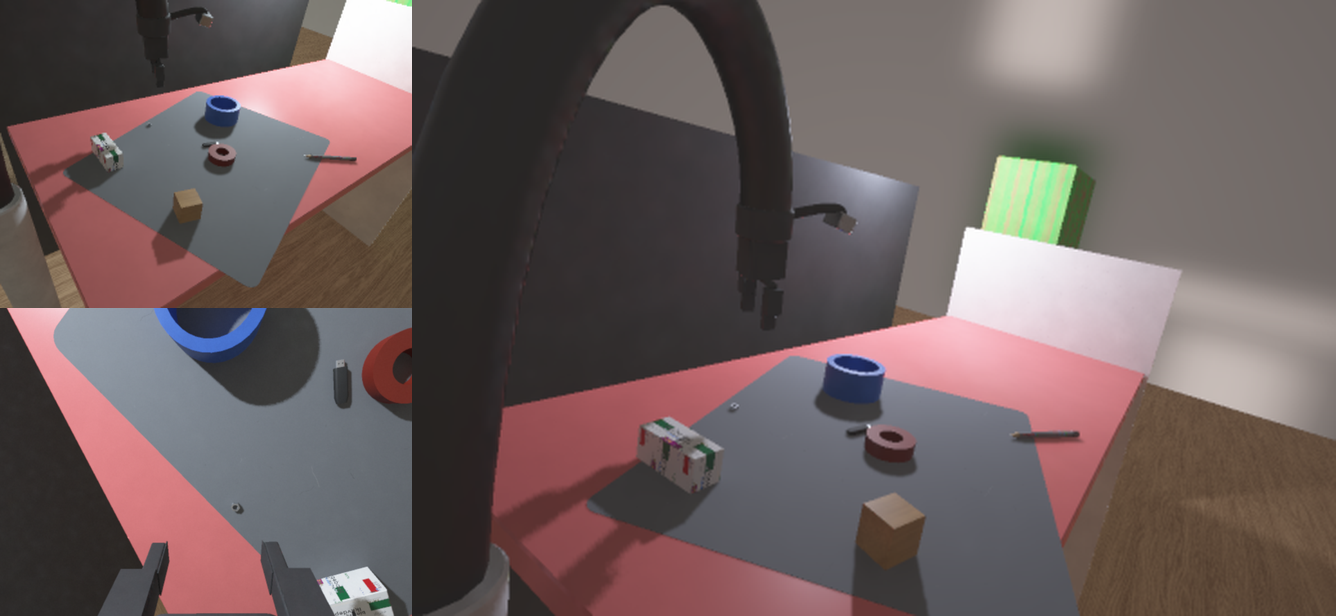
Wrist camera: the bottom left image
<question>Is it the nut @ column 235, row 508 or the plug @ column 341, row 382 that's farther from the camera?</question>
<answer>The nut</answer>
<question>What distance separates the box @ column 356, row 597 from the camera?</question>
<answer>Roughly 24.8 cm</answer>
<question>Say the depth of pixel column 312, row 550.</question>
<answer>Roughly 28.1 cm</answer>
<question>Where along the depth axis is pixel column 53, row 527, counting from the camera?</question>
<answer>Roughly 45.1 cm</answer>
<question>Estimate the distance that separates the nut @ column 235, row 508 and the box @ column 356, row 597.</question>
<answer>Roughly 16.1 cm</answer>
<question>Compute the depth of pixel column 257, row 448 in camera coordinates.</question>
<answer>Roughly 25.9 cm</answer>
